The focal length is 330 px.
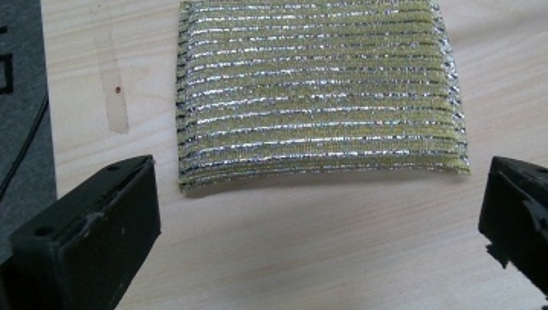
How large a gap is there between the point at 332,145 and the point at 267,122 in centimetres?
3.0

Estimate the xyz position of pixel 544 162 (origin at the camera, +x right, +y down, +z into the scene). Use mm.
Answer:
(125, 4, 146)

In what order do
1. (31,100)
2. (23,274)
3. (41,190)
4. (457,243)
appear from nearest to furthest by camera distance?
1. (23,274)
2. (457,243)
3. (41,190)
4. (31,100)

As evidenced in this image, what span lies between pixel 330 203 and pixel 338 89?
5.2 cm

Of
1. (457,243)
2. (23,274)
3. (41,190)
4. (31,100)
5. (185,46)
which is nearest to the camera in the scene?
(23,274)

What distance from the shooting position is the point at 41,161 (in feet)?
2.617

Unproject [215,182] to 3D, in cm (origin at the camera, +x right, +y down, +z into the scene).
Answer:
(-2.5, 1.2, 14.7)

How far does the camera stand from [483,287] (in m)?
0.134

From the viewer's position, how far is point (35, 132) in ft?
2.706

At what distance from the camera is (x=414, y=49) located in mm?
155

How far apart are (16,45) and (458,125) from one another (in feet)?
3.634

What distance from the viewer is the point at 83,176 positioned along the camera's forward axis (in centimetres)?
15.7

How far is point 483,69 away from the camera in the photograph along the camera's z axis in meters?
0.159

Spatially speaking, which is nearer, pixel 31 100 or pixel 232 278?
pixel 232 278

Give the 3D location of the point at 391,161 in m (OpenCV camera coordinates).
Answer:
(0.051, 0.003, 0.142)

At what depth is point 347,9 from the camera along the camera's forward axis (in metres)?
0.167

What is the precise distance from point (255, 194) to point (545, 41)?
0.544 feet

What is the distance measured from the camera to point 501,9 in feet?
0.548

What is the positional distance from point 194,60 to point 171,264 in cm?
9.5

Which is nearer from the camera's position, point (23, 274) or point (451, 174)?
point (23, 274)

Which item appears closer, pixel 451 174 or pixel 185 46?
pixel 451 174

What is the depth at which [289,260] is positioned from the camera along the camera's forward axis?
0.142 m

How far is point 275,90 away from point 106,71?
0.088m
